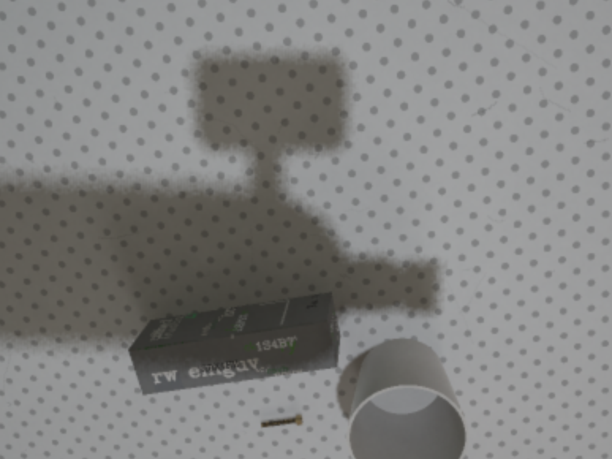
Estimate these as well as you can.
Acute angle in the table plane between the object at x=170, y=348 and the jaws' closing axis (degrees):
10
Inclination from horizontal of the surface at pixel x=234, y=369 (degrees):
0
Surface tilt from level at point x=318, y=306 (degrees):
90
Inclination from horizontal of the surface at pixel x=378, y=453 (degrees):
85
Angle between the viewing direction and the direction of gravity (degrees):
18
